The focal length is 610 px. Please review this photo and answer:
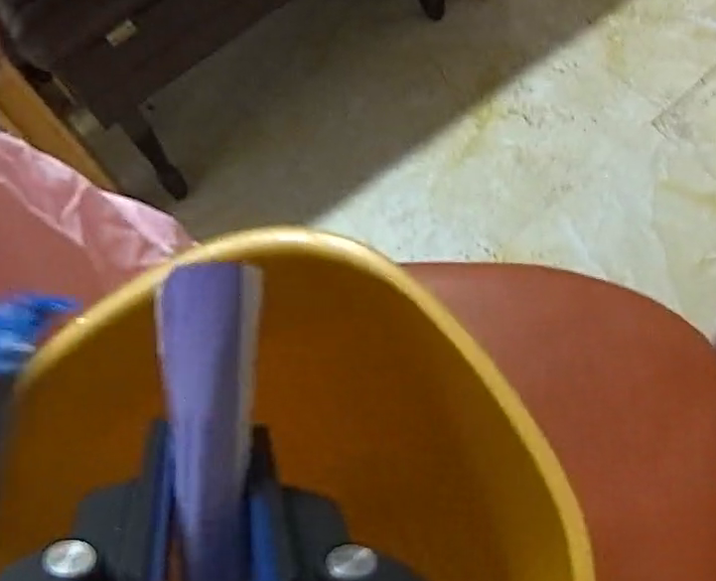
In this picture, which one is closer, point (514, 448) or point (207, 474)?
point (207, 474)

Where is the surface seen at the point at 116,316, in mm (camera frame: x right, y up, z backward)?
(-95, -10, -229)

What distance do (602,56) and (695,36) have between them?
0.24 metres

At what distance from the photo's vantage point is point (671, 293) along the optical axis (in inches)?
32.45

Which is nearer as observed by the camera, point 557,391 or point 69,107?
point 557,391

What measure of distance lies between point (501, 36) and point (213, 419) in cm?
125.0

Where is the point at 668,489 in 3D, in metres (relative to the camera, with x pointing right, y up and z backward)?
(0.197, -0.115, -0.326)

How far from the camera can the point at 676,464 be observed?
1.102 feet

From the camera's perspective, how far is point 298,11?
1.36 meters

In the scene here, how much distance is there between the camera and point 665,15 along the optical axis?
1.10m

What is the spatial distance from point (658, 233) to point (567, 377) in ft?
2.04

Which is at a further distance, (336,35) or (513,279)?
(336,35)

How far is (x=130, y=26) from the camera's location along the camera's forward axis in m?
0.82

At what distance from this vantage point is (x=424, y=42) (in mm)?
1212

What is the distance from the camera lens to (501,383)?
17.3 centimetres

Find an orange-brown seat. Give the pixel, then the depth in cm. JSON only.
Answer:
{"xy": [633, 428], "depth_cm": 35.2}

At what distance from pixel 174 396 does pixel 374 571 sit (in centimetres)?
4.4

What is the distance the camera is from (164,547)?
0.259ft
